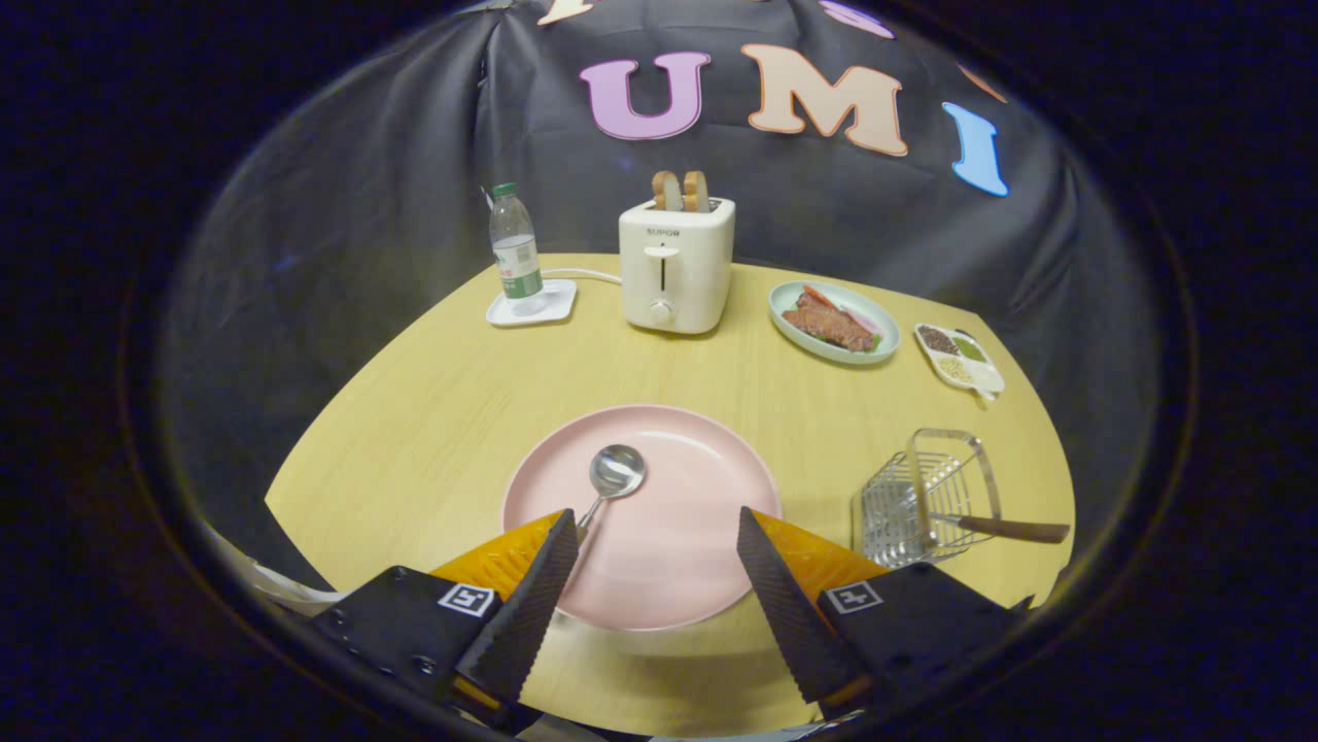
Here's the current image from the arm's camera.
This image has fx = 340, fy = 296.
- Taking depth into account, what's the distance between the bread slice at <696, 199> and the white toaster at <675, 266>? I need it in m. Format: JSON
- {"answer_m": 0.123}
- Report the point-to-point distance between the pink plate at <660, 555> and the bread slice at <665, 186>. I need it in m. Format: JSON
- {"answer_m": 0.473}
